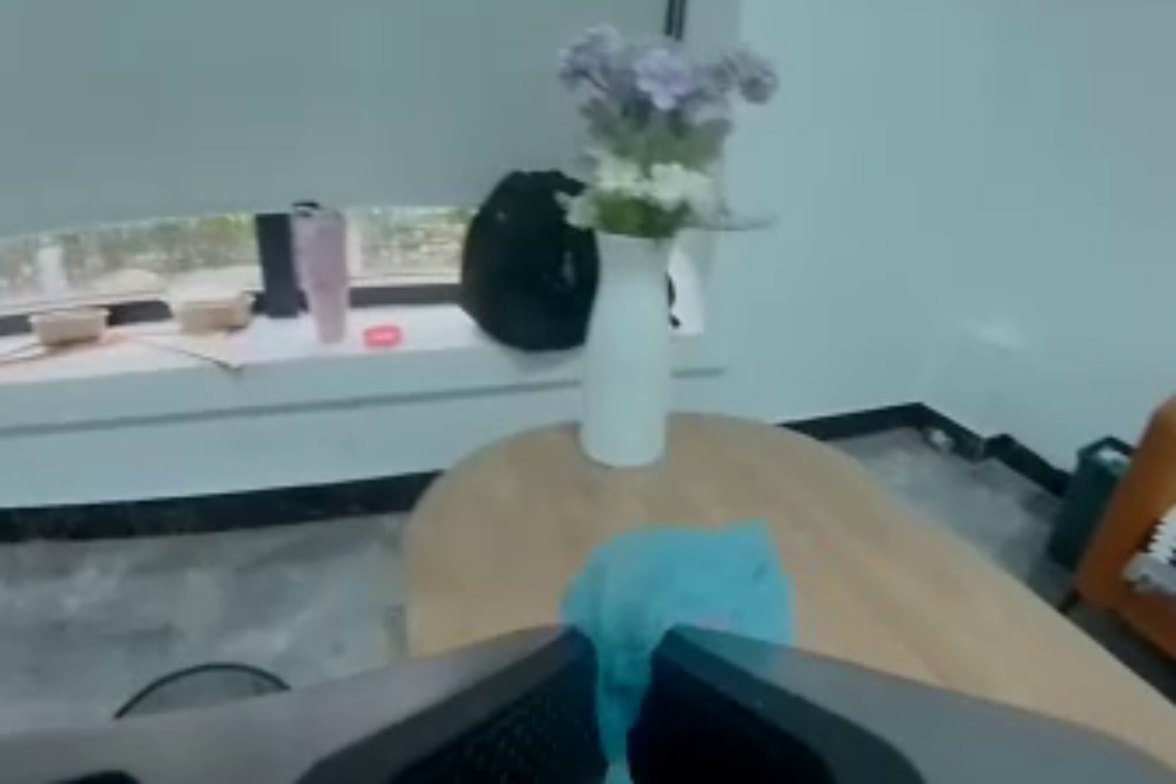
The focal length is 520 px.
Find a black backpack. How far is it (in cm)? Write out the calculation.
Position in the image: (526, 267)
Opposite edges: (530, 173), (530, 348)
Span in the image = 348 − 173 = 175 px
Real span ≈ 33.8 cm
Depth = focal length × real span ÷ span in the image = 520 × 33.8 ÷ 175 = 100.4 cm
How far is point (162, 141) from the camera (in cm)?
80.7
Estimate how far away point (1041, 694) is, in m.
0.295
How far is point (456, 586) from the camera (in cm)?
38.2
